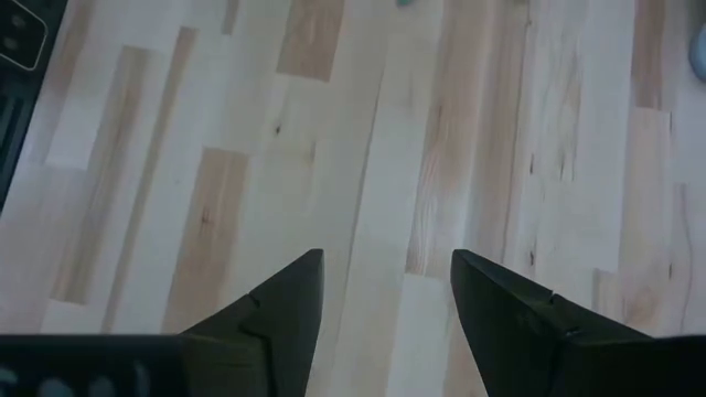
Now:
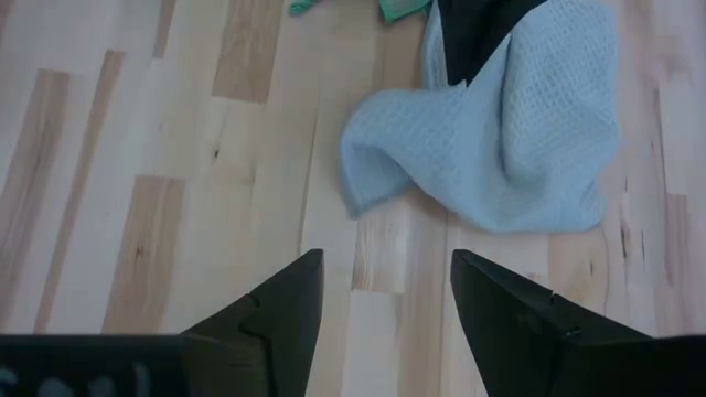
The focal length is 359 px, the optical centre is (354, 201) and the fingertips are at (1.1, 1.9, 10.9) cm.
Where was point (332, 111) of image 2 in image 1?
[395, 90]
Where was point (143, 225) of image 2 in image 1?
[209, 195]
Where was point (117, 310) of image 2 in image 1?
[184, 274]
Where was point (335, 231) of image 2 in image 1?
[392, 207]
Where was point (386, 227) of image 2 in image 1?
[444, 206]
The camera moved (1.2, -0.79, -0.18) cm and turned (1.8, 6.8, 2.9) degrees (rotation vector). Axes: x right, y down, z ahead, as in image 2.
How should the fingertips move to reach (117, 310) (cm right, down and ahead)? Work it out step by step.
In image 1: (184, 274)
Lens distortion: small, but there's too little parallax to triangulate reliably
Depth by eye ≈ 25.9 cm
Right of the camera ≈ -17.4 cm
Down from the camera ≈ 8.0 cm
From the fingertips = (right, down, depth) - fingertips = (-17.4, 8.0, 25.9) - (1.1, 1.9, 10.9) = (-18.5, 6.1, 15.0) cm
Would the fingertips close on that exact spot? no
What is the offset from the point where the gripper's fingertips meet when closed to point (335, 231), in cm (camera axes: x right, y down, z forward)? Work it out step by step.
In image 1: (392, 207)
Lens distortion: small
Corrected for the turn = (392, 207) rotated by (-1.8, -6.8, -2.9) degrees = (350, 217)
Parallax in x = 350 - 335 = 15 px
Pixels from centre = 350 - 354 = -4 px
Depth = (focal length * move right - pixels from centre * move ahead) / parallax = (359 * 1.2 - (-4) * (-0.18)) / 15 = (430.8 - 0.72) / 15 = 430.08 / 15 = 28.7 cm
Right of the camera = (x - centre x) * depth / focal length = (335 - 354) * 28.7 / 359 = -1.5 cm
Down from the camera = (y - centre y) * depth / focal length = (231 - 201) * 28.7 / 359 = 2.4 cm
From the fingertips = (right, down, depth) - fingertips = (-1.5, 2.4, 28.7) - (1.1, 1.9, 10.9) = (-2.6, 0.5, 17.8) cm
Would the fingertips close on that exact spot? no
